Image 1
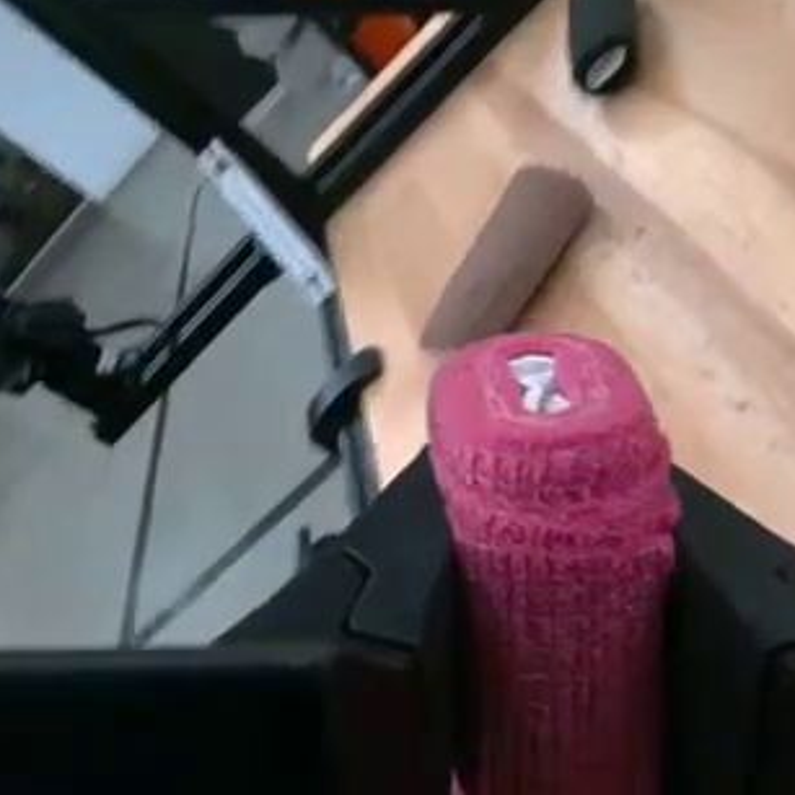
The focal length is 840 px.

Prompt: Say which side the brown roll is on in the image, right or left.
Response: right

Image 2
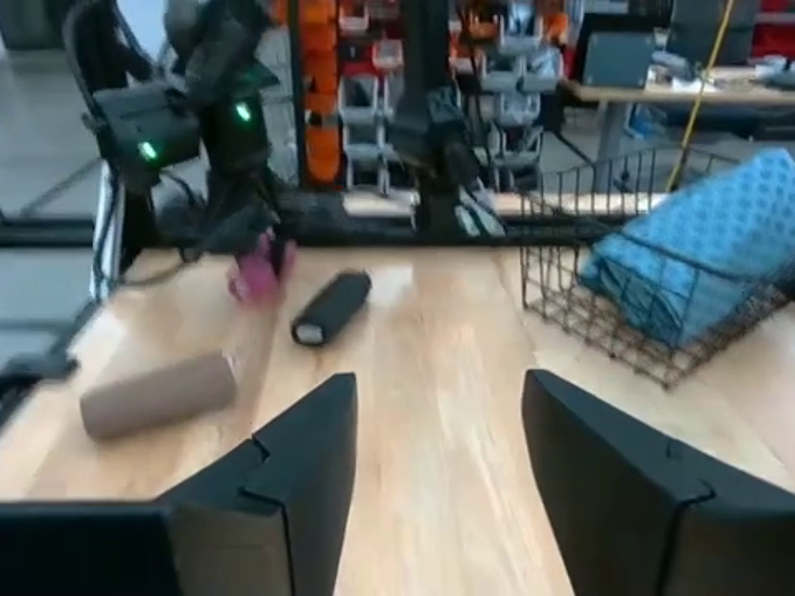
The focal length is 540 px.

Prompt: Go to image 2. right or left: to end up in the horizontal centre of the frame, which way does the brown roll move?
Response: right

